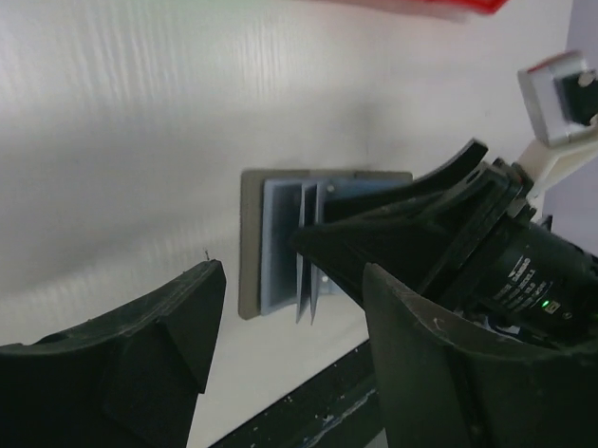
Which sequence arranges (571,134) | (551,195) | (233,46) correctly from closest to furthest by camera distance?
1. (571,134)
2. (233,46)
3. (551,195)

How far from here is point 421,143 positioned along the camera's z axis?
369 mm

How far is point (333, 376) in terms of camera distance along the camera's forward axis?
0.348 m

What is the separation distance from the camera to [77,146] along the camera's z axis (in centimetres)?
17.5

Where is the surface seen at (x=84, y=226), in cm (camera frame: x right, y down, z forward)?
(-10.6, 0.1, 18.4)

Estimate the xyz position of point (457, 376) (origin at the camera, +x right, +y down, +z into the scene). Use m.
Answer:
(0.023, 0.022, 0.053)

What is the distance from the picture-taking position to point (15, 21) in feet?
0.503

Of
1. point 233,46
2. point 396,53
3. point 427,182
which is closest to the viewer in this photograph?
point 233,46

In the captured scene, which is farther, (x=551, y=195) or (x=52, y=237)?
(x=551, y=195)

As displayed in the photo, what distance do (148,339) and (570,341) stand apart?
0.698ft

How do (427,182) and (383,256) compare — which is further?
(427,182)

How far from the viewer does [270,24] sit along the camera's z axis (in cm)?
23.1

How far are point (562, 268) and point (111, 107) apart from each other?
0.795ft

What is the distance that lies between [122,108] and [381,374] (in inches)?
6.69

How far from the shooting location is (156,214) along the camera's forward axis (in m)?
0.207

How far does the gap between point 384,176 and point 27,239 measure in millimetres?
267

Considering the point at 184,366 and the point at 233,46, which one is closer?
the point at 184,366

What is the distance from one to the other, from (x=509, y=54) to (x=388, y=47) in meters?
0.254

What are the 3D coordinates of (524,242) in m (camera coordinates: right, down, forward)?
(0.117, 0.010, 0.190)

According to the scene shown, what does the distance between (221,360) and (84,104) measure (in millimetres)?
177

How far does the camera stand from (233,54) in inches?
8.62

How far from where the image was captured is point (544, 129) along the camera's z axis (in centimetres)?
17.6

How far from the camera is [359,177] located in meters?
0.312
